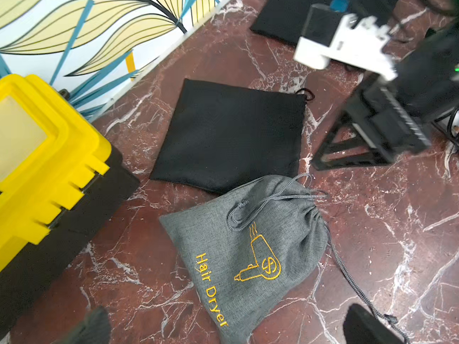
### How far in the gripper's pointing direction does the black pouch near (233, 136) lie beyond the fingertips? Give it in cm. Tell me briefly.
36.0cm or so.

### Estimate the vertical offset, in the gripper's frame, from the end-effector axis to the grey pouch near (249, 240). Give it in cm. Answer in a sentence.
You'd move 12.6cm down.

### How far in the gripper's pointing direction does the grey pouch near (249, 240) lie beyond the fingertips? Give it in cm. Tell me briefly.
19.1cm or so.

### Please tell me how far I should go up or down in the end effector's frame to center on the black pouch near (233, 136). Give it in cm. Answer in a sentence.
Move 4.4cm down.

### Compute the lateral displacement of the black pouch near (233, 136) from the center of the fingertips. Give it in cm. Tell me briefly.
From here, 1.2cm right.

